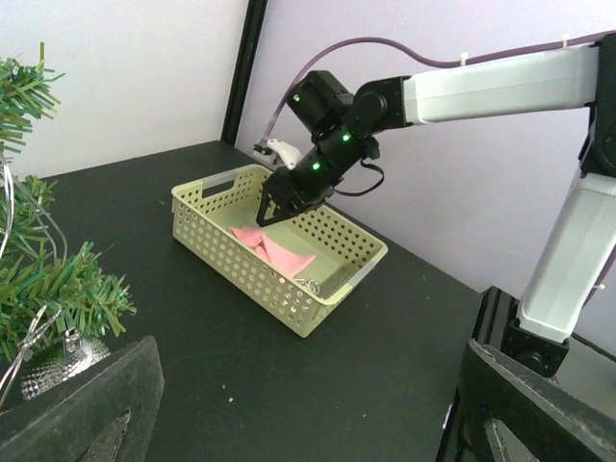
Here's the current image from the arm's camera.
Aligning the TCP with the silver glitter ball requires a shift to the left.
The silver glitter ball lies ahead of the gripper tips, along the gripper axis, by 90 millimeters.
